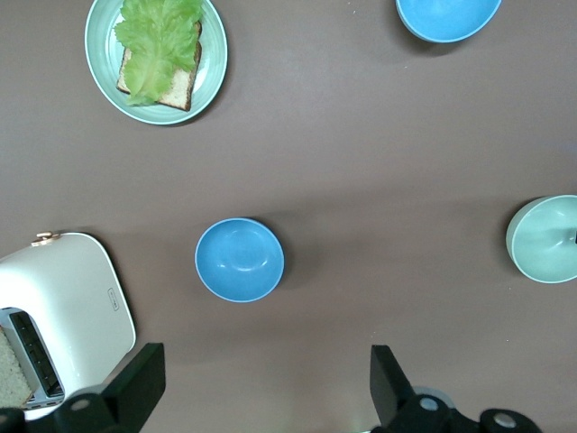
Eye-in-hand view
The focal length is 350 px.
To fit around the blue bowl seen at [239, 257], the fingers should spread 14cm.
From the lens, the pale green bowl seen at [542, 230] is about 55cm away.
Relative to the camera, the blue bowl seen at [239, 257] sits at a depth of 57cm.
